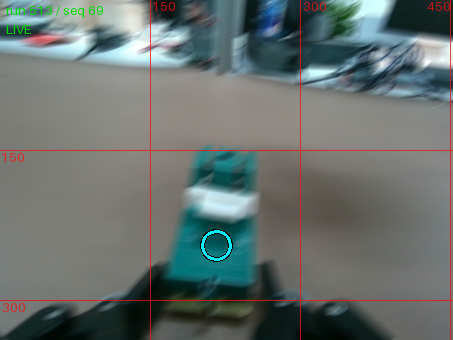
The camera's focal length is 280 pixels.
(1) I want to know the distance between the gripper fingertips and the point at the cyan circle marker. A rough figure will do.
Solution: That's about 29 mm.
